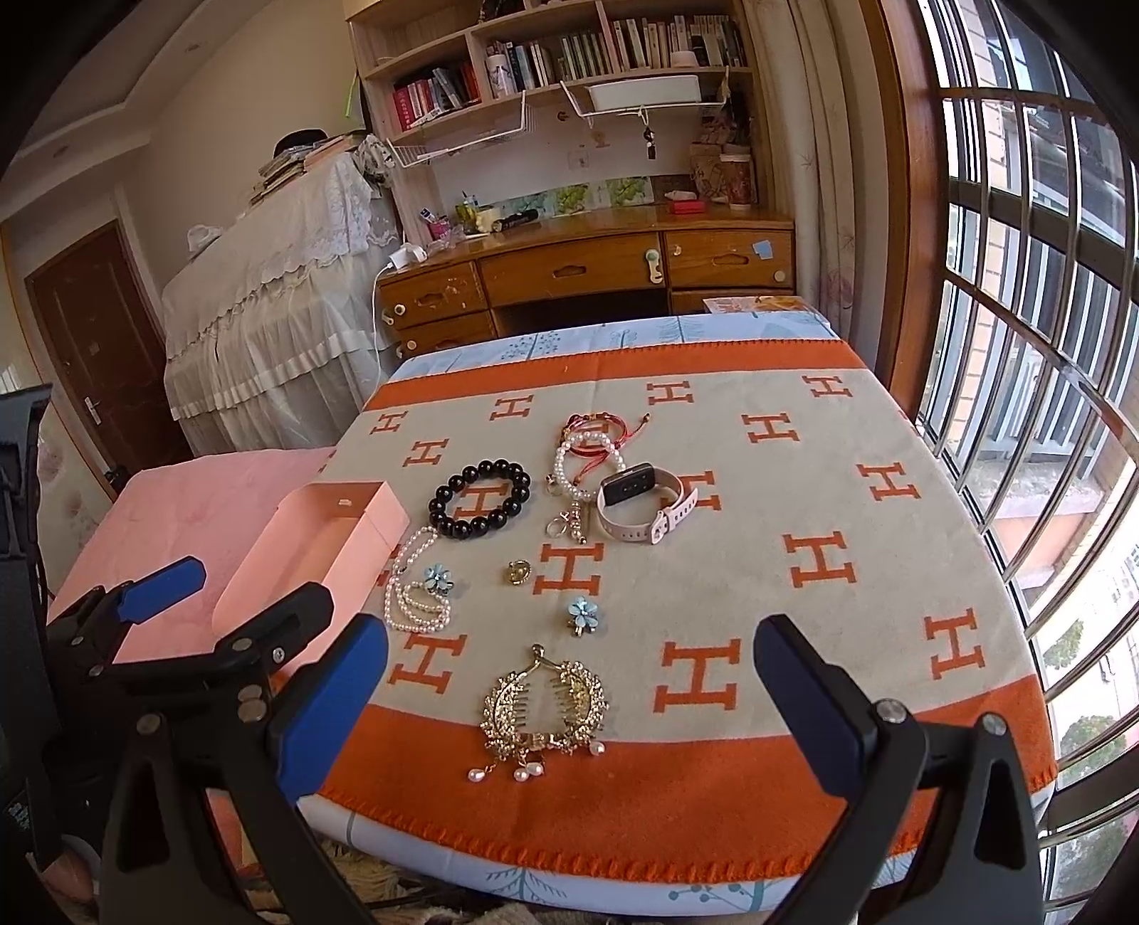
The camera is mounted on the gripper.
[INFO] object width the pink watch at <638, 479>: 2.5 inches
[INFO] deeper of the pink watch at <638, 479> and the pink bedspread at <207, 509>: the pink bedspread
